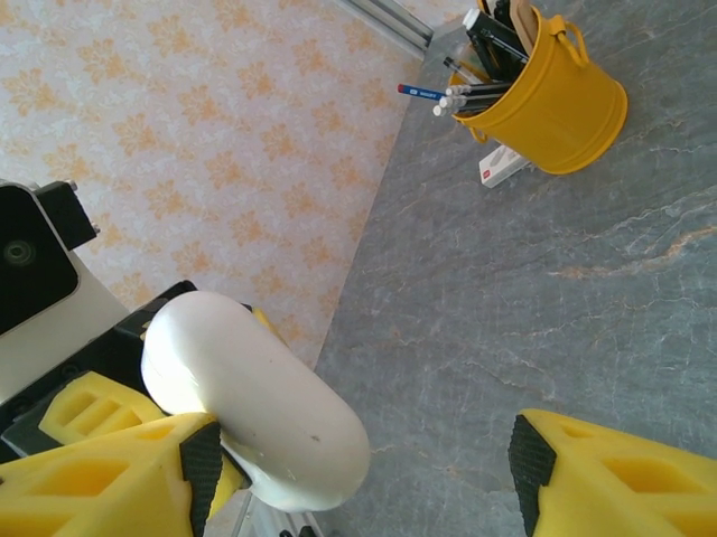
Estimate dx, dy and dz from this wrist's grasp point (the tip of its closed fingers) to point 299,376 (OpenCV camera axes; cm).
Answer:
(-1.4, -1.1, 0.2)

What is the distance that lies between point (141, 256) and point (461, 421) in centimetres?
49.0

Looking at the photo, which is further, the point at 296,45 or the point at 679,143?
the point at 296,45

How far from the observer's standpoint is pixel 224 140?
648 millimetres

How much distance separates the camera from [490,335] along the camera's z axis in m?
0.41

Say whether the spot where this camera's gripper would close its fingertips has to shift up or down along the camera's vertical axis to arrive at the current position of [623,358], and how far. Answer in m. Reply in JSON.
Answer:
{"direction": "down", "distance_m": 0.030}

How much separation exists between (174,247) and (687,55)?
62.6cm

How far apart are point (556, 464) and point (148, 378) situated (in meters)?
0.09

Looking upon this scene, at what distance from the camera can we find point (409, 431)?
46.7cm

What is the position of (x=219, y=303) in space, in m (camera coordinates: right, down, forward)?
(-0.032, 0.009, 0.096)

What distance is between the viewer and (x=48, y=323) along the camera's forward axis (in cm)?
14.3

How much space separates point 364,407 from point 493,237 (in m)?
0.27

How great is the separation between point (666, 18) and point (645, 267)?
21.3 cm

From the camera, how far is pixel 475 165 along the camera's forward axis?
0.50 metres

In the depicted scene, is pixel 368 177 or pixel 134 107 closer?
pixel 134 107

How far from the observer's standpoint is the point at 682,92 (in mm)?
323

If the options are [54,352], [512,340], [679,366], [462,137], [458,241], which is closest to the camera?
[54,352]

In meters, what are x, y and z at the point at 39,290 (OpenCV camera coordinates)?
(-0.104, 0.008, 0.139)

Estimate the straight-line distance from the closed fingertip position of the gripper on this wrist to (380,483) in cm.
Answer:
43.9

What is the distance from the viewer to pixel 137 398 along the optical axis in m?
0.12

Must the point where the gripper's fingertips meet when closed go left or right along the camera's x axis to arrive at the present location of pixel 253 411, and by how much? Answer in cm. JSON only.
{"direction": "left", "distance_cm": 2.3}

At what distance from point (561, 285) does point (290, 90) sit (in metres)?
0.51

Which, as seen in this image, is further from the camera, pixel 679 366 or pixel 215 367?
pixel 679 366

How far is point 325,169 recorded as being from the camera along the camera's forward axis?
2.384 feet

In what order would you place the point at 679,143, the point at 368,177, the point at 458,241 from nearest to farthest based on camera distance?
1. the point at 679,143
2. the point at 458,241
3. the point at 368,177

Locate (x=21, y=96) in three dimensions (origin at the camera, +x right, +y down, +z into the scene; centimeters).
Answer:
(-42.0, -20.7, 53.5)

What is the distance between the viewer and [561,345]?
34.7 centimetres
